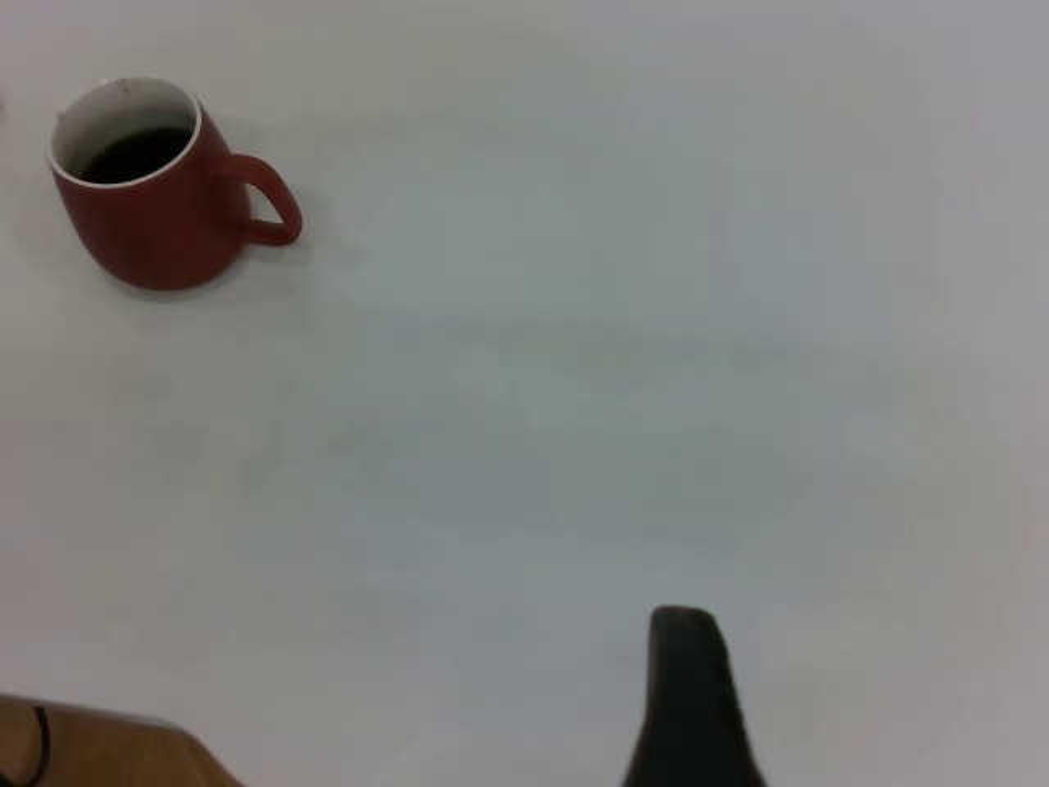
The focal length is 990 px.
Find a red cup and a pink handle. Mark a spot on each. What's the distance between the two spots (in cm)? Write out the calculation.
Red cup: pixel (169, 228), depth ≈ 54.6 cm
Pink handle: pixel (253, 171), depth ≈ 54.4 cm
Difference in the image plane ≈ 5.5 cm
Depth difference = 54.6 − 54.4 = 0.2 cm
Total distance = √(difference in the image plane² + depth difference²) = √(5.5² + 0.2²) = 5.5 cm
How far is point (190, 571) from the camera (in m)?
0.505
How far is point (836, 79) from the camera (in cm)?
67.3
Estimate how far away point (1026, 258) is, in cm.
59.7
